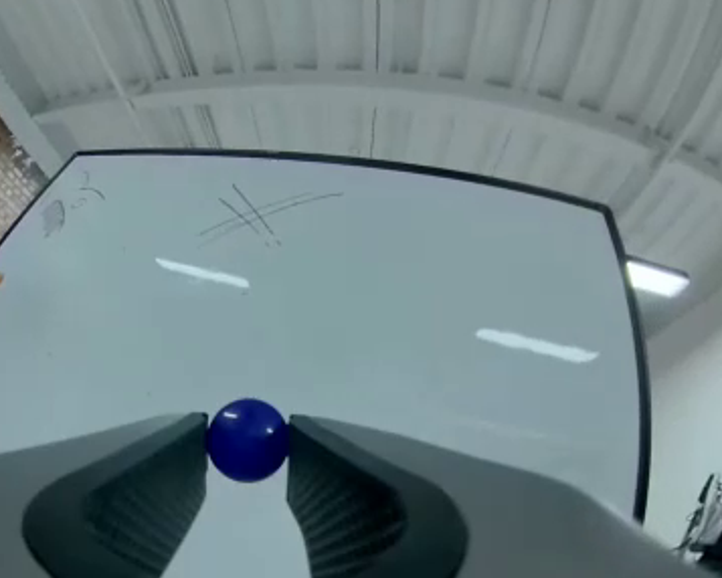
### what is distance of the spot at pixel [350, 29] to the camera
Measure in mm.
1247

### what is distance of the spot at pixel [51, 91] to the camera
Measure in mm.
1223

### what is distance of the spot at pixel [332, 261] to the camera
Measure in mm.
400

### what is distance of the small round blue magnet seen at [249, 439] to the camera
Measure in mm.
102

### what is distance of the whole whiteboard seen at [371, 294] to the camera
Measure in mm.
382

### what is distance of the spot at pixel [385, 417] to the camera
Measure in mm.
313

